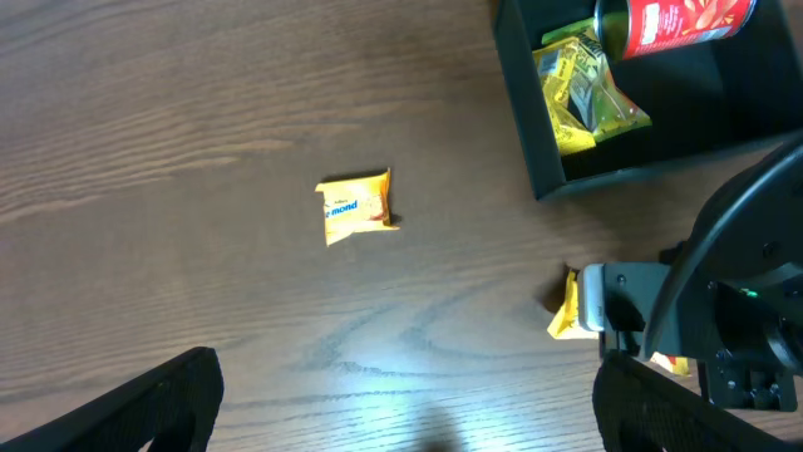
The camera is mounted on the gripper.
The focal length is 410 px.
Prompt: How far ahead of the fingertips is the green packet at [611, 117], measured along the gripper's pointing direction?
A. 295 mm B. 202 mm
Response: A

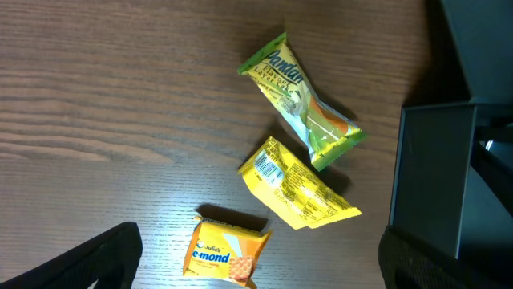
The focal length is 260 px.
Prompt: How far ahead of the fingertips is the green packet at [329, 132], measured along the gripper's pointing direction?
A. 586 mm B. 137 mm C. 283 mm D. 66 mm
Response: B

